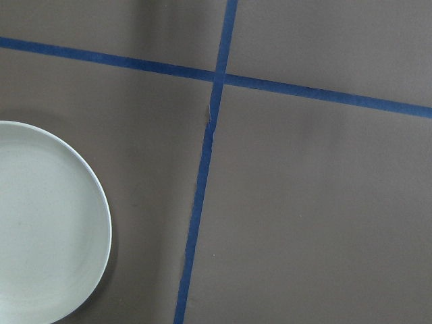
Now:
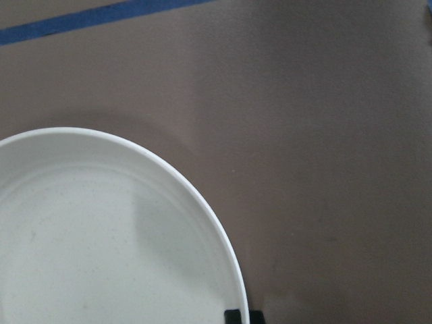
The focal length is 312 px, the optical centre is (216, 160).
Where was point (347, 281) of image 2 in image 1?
[138, 227]
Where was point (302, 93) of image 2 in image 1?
[140, 128]
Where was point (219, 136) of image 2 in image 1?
[92, 137]
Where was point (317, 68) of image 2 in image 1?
[151, 118]
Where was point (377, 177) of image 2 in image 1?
[165, 181]
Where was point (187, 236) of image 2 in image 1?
[60, 186]
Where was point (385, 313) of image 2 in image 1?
[152, 247]
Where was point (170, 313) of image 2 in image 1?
[40, 224]
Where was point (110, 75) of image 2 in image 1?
[38, 84]
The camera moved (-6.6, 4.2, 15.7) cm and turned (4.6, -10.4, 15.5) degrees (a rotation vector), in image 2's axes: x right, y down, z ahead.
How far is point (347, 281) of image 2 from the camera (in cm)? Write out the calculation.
In image 1: (138, 227)
Lens distortion: small
Without the rotation = (138, 227) rotated by (-4.6, 10.4, -15.5) degrees = (218, 263)
Parallax in x = 218 - 347 = -129 px
Pixels from centre = 218 - 216 = 2 px
Depth = (focal length * move right - pixels from centre * move ahead) / parallax = (312 * (-6.6) - 2 * 15.7) / (-129) = (-2059.2 - 31.4) / (-129) = -2090.6 / (-129) = 16.2 cm
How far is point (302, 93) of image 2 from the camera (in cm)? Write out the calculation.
In image 1: (140, 128)
Lens distortion: small
Without the rotation = (140, 128) rotated by (-4.6, 10.4, -15.5) degrees = (195, 167)
Parallax in x = 195 - 302 = -107 px
Pixels from centre = 195 - 216 = -21 px
Depth = (focal length * move right - pixels from centre * move ahead) / parallax = (312 * (-6.6) - (-21) * 15.7) / (-107) = (-2059.2 - (-329.7)) / (-107) = -1729.5 / (-107) = 16.2 cm
